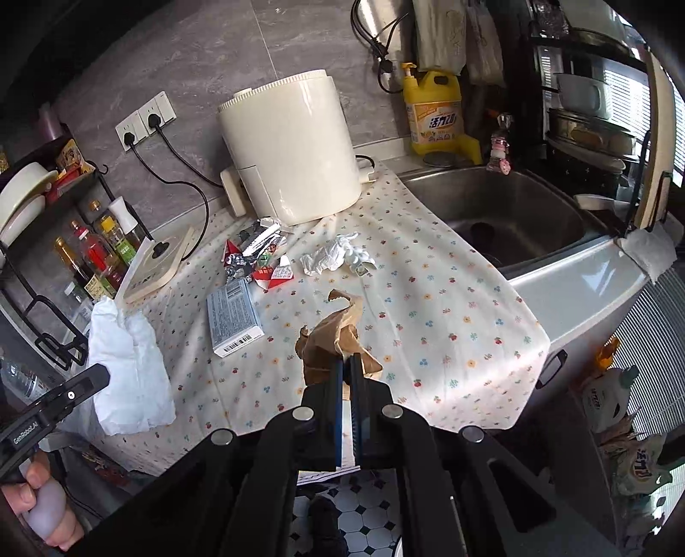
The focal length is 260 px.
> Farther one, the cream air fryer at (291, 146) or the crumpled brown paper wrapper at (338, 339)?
I'd go with the cream air fryer.
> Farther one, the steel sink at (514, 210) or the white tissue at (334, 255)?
I'd go with the steel sink.
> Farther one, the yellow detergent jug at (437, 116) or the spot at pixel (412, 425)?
I'd go with the yellow detergent jug at (437, 116).
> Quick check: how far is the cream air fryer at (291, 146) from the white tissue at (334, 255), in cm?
Roughly 18.9 centimetres in a straight line.
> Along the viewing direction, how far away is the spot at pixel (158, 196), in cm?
The camera is 56.1 centimetres from the spot at pixel (158, 196).
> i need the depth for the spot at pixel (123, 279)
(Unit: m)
The camera is 0.496 metres from the spot at pixel (123, 279).
